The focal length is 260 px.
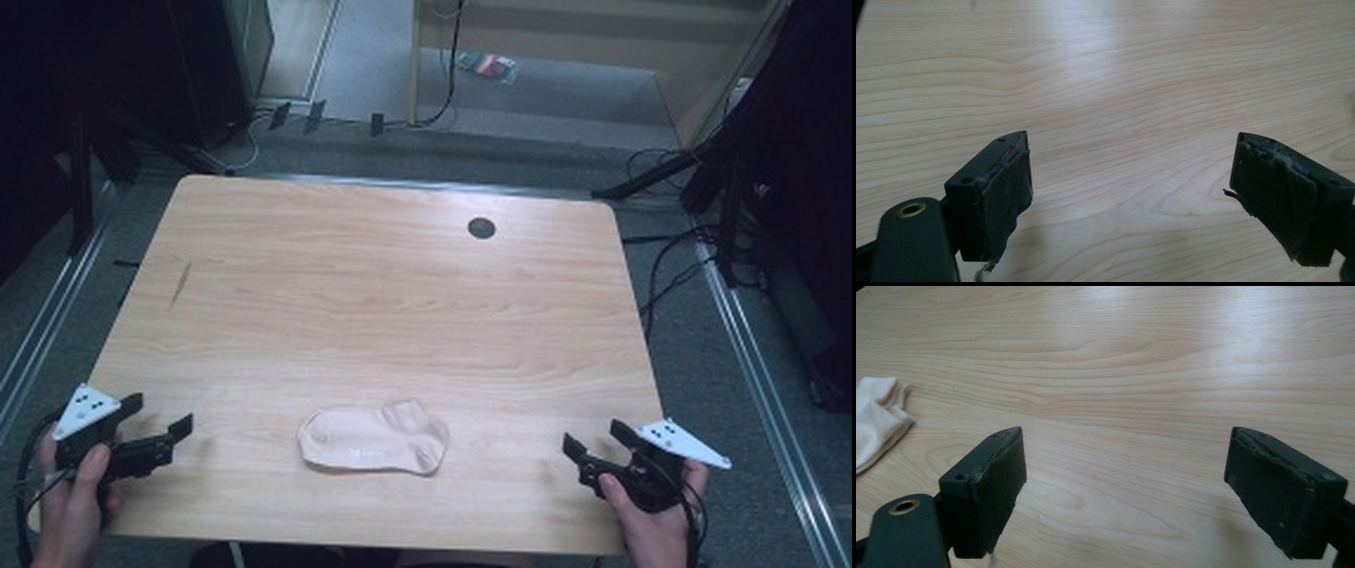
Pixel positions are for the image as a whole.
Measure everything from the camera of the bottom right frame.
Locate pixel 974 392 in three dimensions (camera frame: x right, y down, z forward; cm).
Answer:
(-10.8, -2.8, 21.0)

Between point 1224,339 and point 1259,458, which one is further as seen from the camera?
point 1224,339

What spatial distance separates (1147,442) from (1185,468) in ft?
0.08

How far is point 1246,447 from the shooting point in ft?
0.26

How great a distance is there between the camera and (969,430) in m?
0.18

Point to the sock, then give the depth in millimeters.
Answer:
(876, 419), 193 millimeters

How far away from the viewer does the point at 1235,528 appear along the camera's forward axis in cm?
10.6

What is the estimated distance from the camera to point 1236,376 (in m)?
0.15

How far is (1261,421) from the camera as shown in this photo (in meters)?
0.13

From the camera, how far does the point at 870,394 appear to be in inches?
8.21

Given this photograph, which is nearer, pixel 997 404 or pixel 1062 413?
pixel 1062 413

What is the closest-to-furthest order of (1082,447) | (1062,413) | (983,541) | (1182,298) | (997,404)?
1. (983,541)
2. (1082,447)
3. (1062,413)
4. (997,404)
5. (1182,298)

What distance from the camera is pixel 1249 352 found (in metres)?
0.16

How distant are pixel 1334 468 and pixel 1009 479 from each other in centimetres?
13.4

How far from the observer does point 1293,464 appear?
0.07 metres

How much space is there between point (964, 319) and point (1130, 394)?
0.26 meters

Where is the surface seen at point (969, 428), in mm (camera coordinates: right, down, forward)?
(-97, 2, 183)

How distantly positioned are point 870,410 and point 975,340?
11.4 centimetres
